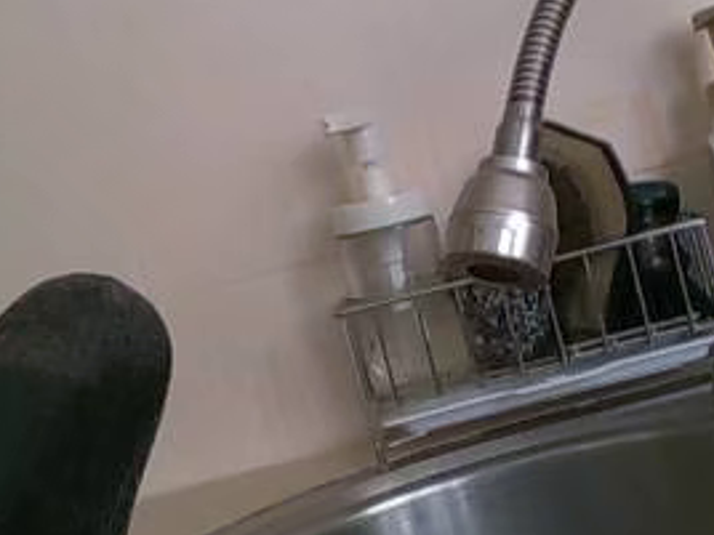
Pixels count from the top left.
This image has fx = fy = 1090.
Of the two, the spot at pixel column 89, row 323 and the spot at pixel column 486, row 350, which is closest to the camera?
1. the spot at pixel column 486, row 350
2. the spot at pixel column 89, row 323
2
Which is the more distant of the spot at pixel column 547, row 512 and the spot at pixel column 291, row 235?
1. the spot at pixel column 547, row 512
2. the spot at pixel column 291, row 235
2
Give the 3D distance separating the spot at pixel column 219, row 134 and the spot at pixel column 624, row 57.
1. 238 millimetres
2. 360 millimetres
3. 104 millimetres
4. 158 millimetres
1
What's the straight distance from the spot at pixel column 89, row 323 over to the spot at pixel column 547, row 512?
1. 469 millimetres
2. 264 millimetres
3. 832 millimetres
1
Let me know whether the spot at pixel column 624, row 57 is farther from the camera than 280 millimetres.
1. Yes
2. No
1
